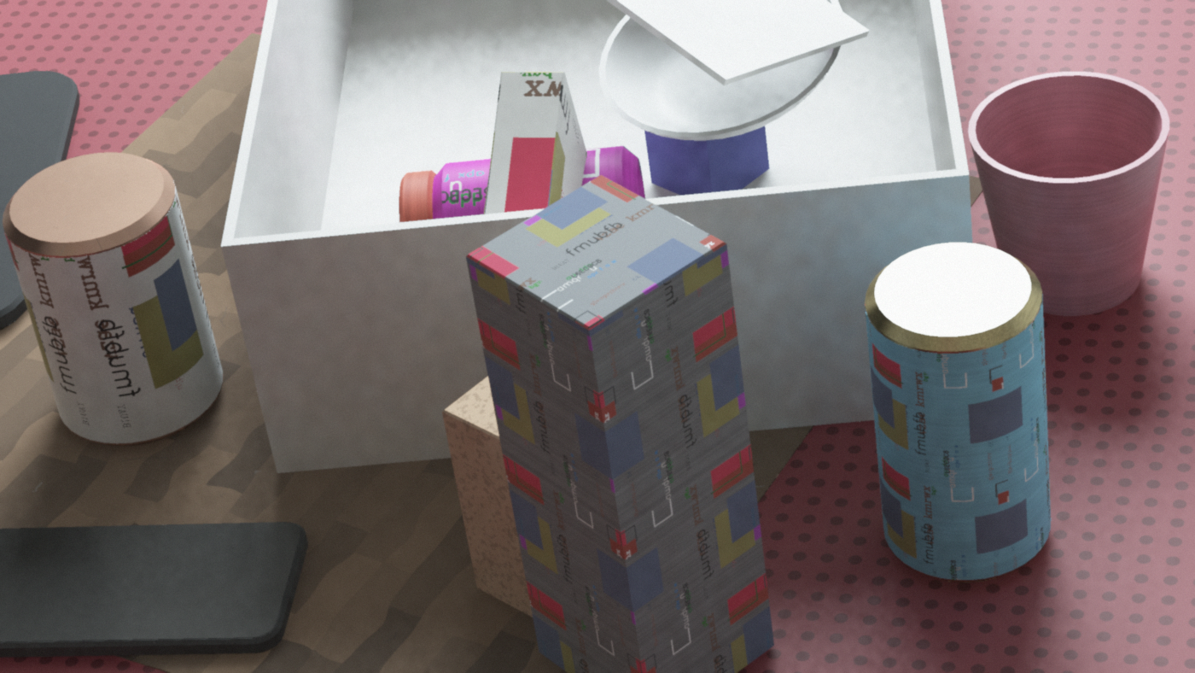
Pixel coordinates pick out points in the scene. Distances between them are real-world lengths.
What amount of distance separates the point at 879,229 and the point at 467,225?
165 millimetres

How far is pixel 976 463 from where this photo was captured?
1.098 m

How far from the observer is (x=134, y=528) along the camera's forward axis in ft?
3.988

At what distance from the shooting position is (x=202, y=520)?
1.227 metres

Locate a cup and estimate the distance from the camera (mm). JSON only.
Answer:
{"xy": [1080, 215], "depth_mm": 1221}

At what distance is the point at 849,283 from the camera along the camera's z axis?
118.2 centimetres

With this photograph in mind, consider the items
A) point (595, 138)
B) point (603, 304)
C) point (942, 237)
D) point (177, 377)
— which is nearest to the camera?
point (603, 304)

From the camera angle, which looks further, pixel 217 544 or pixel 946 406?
pixel 217 544

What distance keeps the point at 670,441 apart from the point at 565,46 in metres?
0.492

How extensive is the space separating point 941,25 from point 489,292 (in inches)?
12.12

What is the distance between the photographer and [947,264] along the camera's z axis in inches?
43.39

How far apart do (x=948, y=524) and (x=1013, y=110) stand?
0.235m

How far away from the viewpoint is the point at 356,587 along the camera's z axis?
1.182 m

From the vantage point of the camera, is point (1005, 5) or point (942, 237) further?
point (1005, 5)

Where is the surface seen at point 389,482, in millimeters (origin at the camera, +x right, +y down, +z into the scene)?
(-88, 62, 1231)

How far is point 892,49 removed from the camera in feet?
4.742

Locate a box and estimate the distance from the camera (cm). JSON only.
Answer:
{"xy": [625, 435], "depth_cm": 101.3}

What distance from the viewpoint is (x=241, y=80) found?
150.4 centimetres

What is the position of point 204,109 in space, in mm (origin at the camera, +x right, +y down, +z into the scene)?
(-200, -115, 1486)
